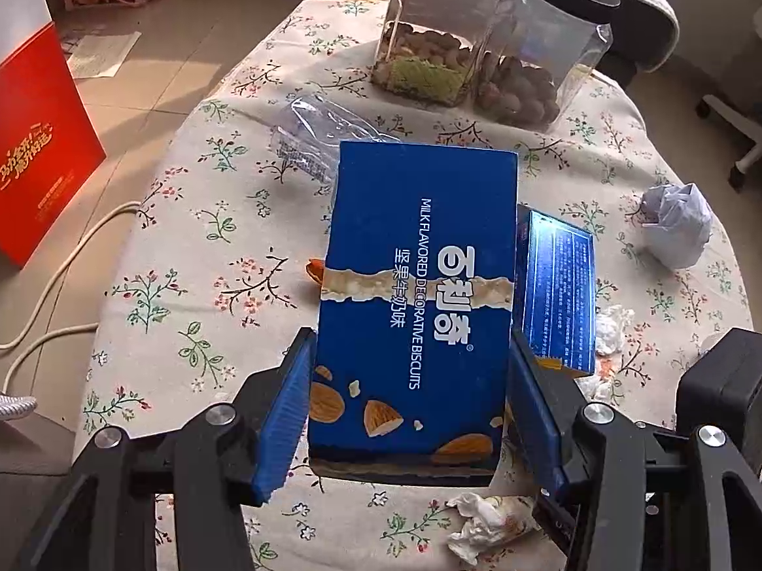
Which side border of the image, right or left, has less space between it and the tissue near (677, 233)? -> Right
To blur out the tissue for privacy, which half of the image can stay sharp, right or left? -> Left
